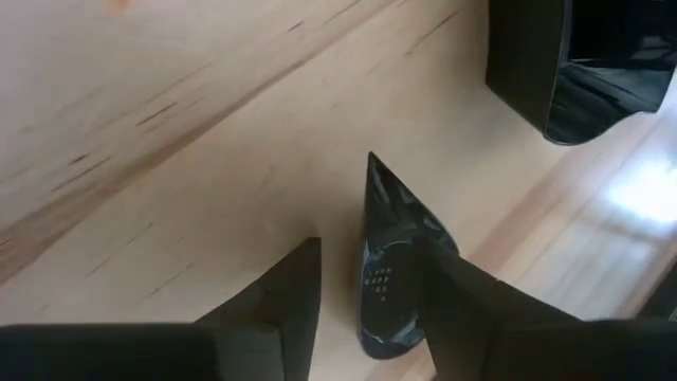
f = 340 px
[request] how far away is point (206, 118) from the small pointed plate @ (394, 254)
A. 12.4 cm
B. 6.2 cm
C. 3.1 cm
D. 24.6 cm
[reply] B
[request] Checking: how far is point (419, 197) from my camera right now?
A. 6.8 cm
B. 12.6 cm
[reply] B
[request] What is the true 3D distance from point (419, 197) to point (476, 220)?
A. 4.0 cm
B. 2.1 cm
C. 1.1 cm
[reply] A
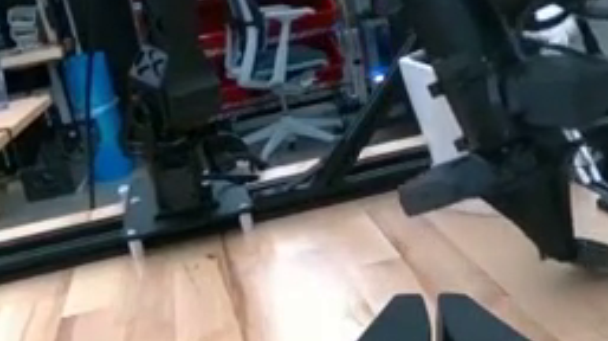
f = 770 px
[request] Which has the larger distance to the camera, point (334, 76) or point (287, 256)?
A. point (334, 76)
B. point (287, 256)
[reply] A
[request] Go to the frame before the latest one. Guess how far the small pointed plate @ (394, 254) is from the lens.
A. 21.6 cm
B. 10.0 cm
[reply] B
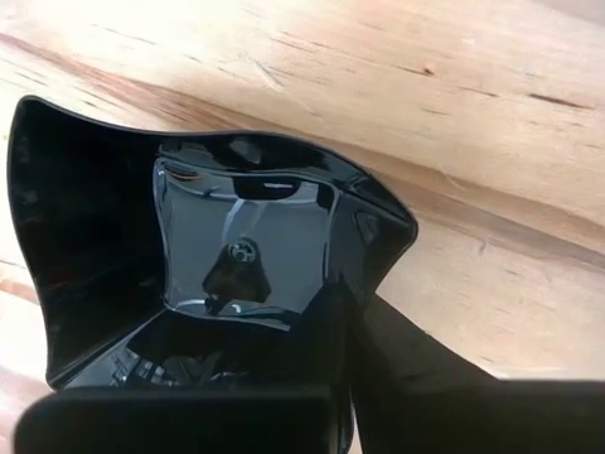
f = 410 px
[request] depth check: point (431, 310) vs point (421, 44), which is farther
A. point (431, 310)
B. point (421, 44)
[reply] A
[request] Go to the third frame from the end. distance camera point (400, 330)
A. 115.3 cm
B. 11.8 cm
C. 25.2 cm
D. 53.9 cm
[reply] B
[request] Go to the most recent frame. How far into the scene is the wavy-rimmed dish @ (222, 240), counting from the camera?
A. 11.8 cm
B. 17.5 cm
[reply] A
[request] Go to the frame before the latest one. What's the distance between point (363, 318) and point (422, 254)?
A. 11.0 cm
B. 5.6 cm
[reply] A
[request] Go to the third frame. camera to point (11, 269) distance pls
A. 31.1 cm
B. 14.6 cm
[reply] B
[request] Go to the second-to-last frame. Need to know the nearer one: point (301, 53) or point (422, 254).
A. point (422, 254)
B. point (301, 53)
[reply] A
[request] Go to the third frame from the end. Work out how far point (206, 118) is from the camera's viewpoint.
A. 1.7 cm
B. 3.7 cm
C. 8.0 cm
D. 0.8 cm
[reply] C
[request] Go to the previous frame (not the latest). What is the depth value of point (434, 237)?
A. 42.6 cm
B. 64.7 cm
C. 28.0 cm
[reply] B
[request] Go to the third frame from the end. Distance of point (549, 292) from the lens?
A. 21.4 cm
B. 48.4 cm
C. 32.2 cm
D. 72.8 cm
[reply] A
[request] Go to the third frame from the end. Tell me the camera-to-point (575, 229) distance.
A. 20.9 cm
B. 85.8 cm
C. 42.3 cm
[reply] A
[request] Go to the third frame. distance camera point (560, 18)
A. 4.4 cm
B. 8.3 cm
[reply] B
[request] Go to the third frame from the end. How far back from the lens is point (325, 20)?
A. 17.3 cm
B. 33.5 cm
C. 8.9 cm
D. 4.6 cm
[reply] C
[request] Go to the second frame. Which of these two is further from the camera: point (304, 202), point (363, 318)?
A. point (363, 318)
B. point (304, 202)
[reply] B
